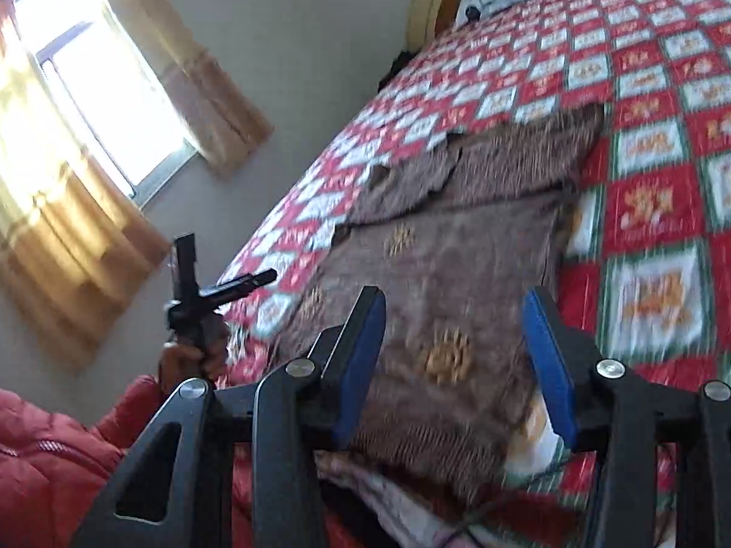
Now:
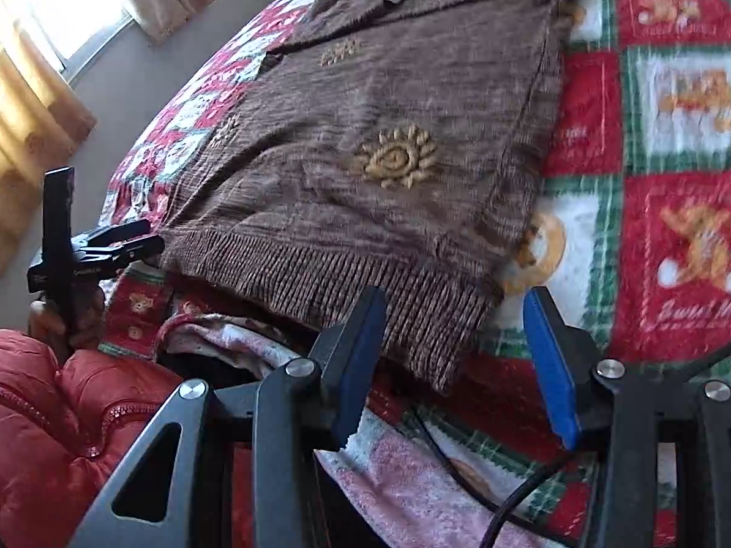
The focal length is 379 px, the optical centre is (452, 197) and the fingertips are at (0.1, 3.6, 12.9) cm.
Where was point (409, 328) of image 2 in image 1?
[454, 471]
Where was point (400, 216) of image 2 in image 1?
[448, 407]
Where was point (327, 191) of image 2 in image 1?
[401, 379]
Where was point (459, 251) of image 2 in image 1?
[482, 430]
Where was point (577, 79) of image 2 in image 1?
[567, 294]
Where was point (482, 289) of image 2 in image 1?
[493, 452]
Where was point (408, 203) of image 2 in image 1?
[453, 397]
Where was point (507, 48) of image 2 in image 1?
[520, 263]
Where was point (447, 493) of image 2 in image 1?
out of view
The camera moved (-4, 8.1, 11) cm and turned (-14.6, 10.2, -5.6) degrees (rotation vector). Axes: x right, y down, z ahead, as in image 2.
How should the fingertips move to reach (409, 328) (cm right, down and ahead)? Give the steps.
In image 1: (454, 471)
Lens distortion: noticeable, but triangulation still works here
With the camera's turn undone = (454, 471) rotated by (14.6, -10.2, 5.6) degrees = (370, 344)
Shift in x = 370 - 409 = -39 px
Pixels from centre = 370 - 452 = -82 px
Depth = (focal length × move right - pixels from centre × move ahead) / shift = (379 × (-4) - (-82) × 11) / (-39) = (-1516 - (-902)) / (-39) = -614 / (-39) = 15.7 cm
Right of the camera ≈ -1.9 cm
Down from the camera ≈ 5.7 cm
From the fingertips = (right, down, depth) - fingertips = (-1.9, 5.7, 15.7) - (0.1, 3.6, 12.9) = (-2.0, 2.1, 2.8) cm
Is that point where the fingertips would close? no
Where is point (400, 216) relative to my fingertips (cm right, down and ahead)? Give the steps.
In image 1: (448, 407)
Lens distortion: too large to triangulate
Depth by eye ≈ 18.0 cm
Right of the camera = (x - centre x) × depth / focal length = (400 - 452) × 18.0 / 379 = -2.5 cm
Down from the camera = (y - centre y) × depth / focal length = (216 - 197) × 18.0 / 379 = 0.9 cm
From the fingertips = (right, down, depth) - fingertips = (-2.5, 0.9, 18.0) - (0.1, 3.6, 12.9) = (-2.6, -2.7, 5.1) cm
Is that point where the fingertips would close? no
